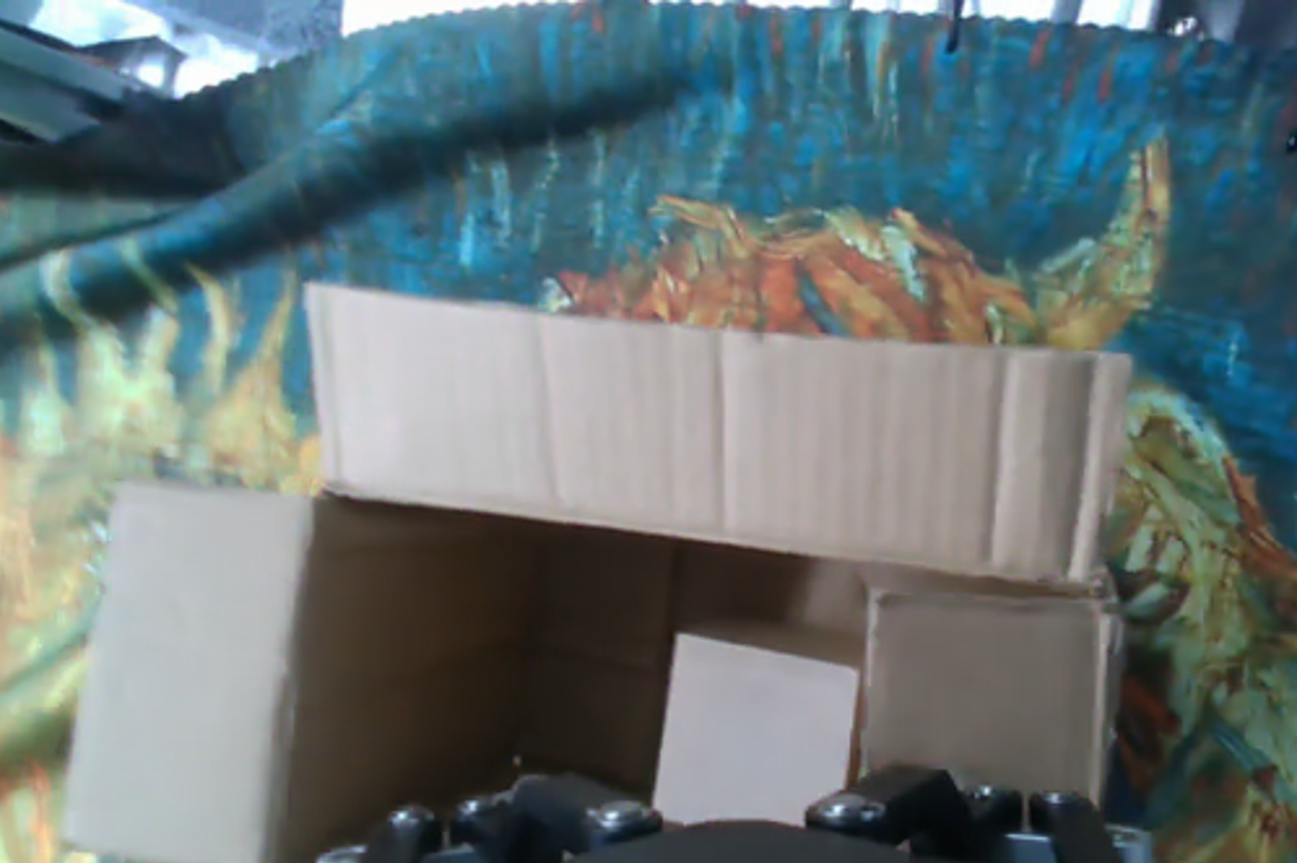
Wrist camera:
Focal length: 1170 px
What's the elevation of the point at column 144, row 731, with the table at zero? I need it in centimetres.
14.8 centimetres.
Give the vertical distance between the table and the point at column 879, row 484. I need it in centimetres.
14.8 centimetres.
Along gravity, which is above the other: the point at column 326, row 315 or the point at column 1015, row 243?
The point at column 326, row 315.
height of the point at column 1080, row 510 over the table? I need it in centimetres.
14.5 centimetres.
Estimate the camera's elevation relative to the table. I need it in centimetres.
41.5 centimetres.
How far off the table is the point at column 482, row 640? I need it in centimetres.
3.9 centimetres.
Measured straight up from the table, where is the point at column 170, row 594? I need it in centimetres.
14.8 centimetres.
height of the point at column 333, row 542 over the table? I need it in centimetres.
13.1 centimetres.
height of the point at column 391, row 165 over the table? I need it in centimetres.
1.8 centimetres.
